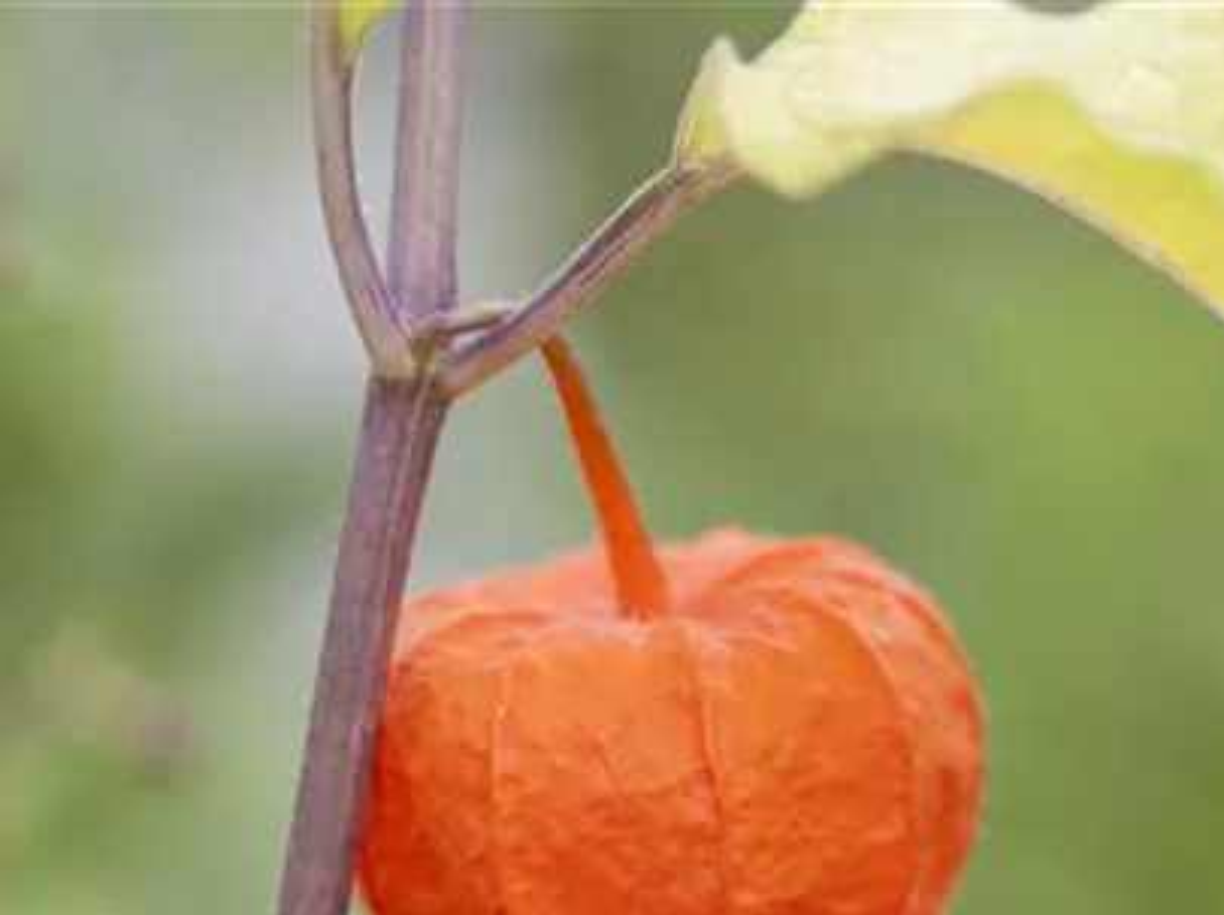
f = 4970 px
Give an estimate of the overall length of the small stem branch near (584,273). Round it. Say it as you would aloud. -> three centimetres
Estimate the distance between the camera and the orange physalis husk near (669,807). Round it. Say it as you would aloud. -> thirty-nine centimetres
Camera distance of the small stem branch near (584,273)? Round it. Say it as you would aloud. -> thirty-six centimetres
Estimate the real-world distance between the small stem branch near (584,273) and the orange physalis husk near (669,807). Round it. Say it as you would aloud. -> five centimetres
